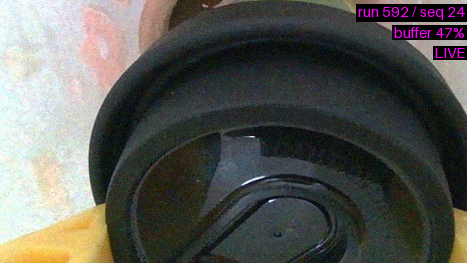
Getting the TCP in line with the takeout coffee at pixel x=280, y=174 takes 1mm to the left and 23mm up.
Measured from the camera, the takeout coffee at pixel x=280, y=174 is 75mm away.
